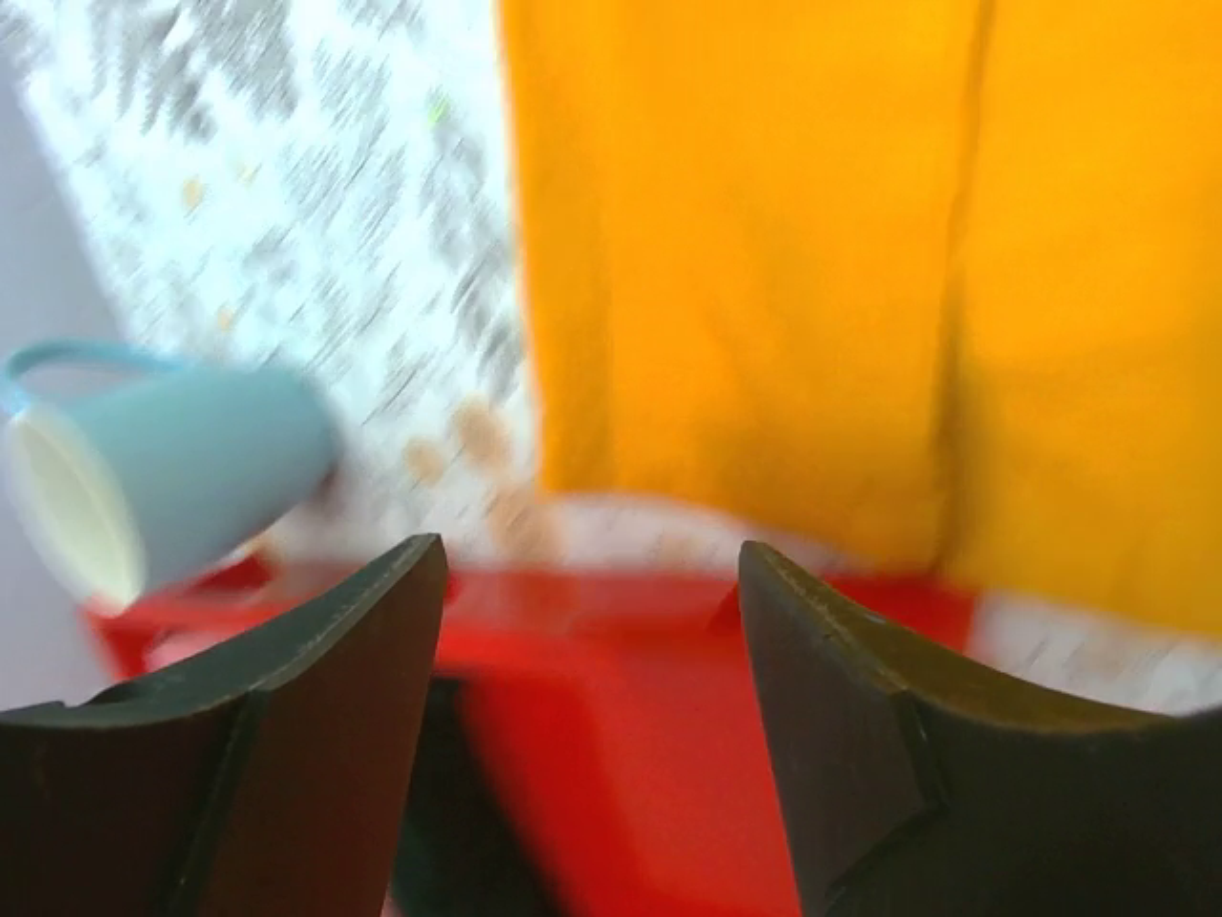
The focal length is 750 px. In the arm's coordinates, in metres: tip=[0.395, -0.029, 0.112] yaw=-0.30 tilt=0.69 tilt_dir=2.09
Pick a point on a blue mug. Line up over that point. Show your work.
Blue mug: pixel (146, 478)
Going straight down, the gripper lands at: (760, 410)
Error right in the image ≈ -0.196 m
Error up in the image ≈ -0.039 m
Image right, in the arm's axes = (cos(yaw), sin(yaw)) = (cos(-0.30), sin(-0.30)) = (0.955, -0.296)
Image up, in the arm's axes = (-sin(yaw), cos(yaw)) = (0.296, 0.955)
Move = error right · image right + error up · image up = -0.196 · (0.955, -0.296) + (-0.039) · (0.296, 0.955) = (-0.199, 0.021) m
New position = tip + move = (0.395, -0.029) + (-0.199, 0.021) = (0.196, -0.008) m
Length of the move = √((-0.199)² + 0.021²) = 0.200 m
Already lined up (within 0.02 m)? 0.200 ≥ 0.02, so no
